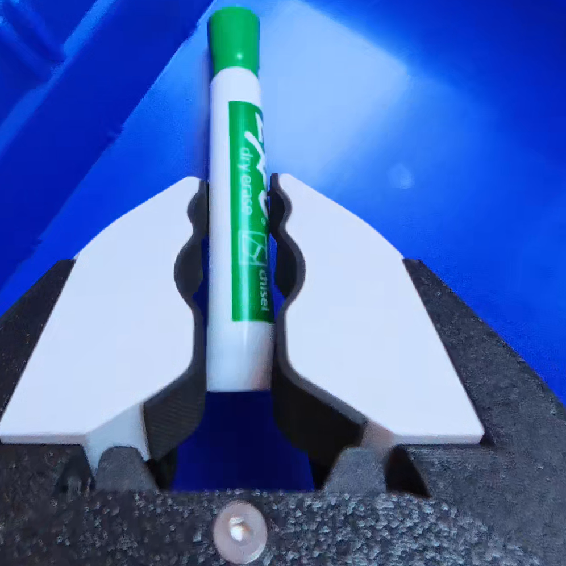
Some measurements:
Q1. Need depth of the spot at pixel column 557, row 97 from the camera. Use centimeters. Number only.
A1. 17.1

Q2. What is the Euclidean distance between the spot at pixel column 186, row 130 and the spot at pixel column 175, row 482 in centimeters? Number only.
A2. 11.8

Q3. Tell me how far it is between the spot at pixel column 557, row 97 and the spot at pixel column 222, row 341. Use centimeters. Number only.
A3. 15.4

